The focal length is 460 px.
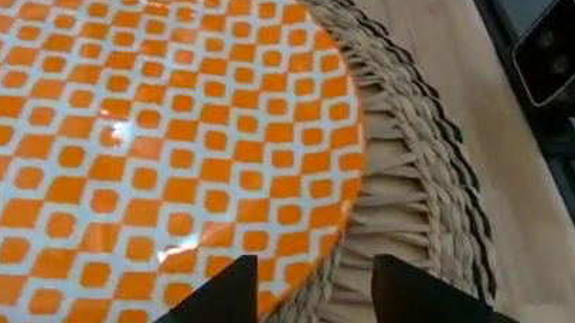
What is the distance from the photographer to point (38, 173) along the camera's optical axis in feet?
0.546

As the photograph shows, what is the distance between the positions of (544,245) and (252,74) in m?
0.153

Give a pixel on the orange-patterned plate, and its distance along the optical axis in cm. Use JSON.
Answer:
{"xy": [74, 150], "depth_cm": 17.5}

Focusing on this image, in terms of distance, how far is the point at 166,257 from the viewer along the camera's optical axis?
0.159 meters

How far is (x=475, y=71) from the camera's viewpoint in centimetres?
27.0

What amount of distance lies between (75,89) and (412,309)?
167mm

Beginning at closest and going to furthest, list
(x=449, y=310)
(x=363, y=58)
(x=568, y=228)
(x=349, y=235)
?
1. (x=449, y=310)
2. (x=349, y=235)
3. (x=568, y=228)
4. (x=363, y=58)

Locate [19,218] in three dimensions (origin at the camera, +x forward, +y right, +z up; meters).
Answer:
(0.155, -0.094, -0.020)

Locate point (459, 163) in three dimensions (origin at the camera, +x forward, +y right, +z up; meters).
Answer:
(0.221, 0.081, -0.001)

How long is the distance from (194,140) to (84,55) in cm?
6.6

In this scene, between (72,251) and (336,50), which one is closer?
(72,251)

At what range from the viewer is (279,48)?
224mm

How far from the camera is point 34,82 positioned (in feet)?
0.623

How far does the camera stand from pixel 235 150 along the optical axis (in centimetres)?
19.0

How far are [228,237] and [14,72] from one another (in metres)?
0.116

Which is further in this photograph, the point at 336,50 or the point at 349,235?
the point at 336,50

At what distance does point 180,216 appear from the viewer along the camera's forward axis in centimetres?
16.9

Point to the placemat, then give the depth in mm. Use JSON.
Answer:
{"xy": [419, 207], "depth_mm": 202}

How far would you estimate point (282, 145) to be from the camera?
0.196m
